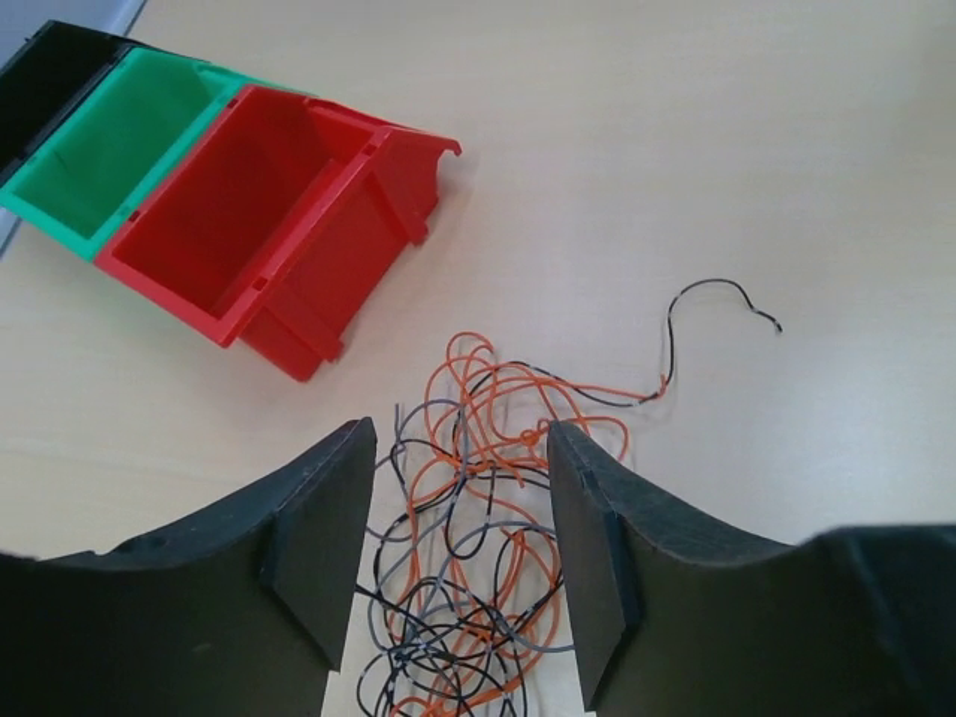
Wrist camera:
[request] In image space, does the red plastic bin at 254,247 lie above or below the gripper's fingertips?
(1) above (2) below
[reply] (1)
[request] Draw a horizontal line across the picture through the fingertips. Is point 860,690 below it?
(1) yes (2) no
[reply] (1)
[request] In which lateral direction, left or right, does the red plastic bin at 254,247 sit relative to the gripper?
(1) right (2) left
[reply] (2)
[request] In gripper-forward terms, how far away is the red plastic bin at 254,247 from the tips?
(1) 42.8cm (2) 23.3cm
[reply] (2)
